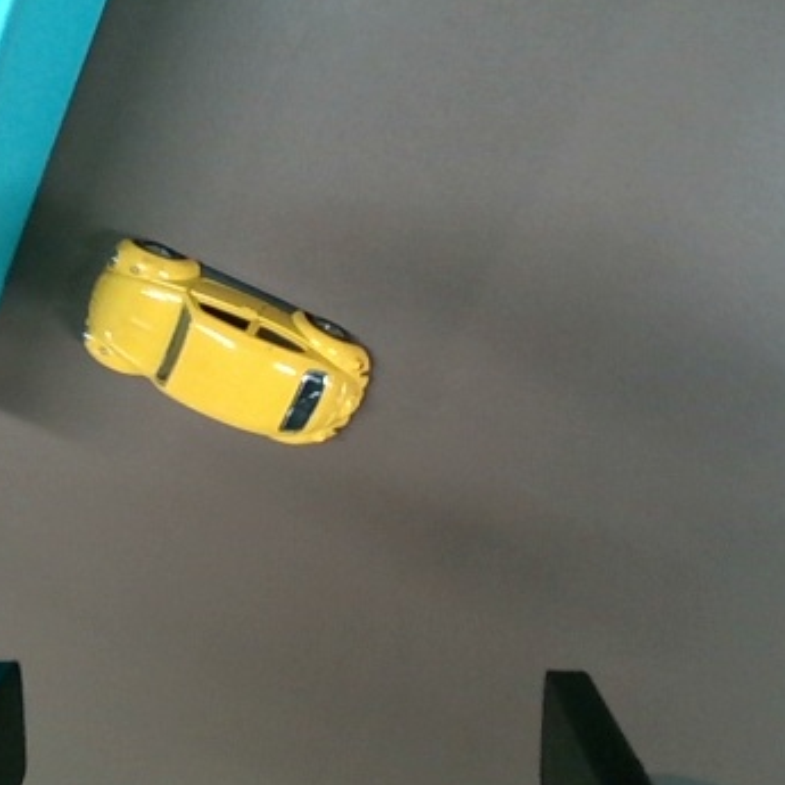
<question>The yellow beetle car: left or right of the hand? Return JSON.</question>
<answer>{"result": "left"}</answer>
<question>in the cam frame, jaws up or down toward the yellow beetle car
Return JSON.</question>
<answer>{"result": "up"}</answer>
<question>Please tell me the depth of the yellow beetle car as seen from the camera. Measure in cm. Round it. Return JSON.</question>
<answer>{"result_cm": 31}</answer>
